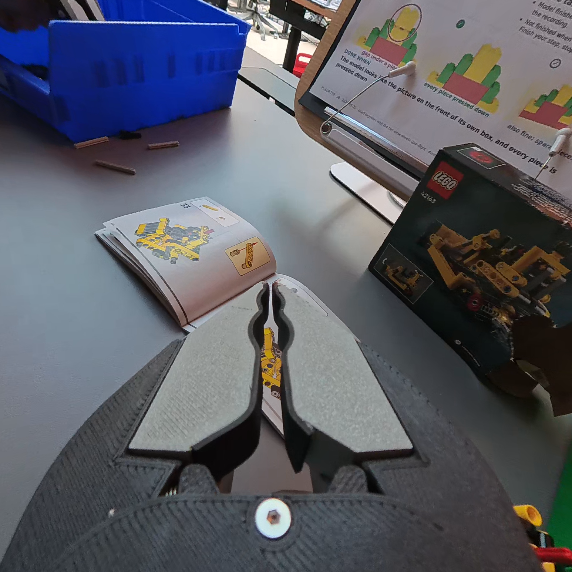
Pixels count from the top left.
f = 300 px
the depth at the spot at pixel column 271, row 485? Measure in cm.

About 15.6 cm from the camera.

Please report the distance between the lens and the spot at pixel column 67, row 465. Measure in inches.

Somewhere near 2.2 in.

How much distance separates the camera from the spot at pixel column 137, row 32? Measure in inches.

12.3 in from the camera.

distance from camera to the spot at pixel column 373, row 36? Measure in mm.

Estimated at 334 mm.

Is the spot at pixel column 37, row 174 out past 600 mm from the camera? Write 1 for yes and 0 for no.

0

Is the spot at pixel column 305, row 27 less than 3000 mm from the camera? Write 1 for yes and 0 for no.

1

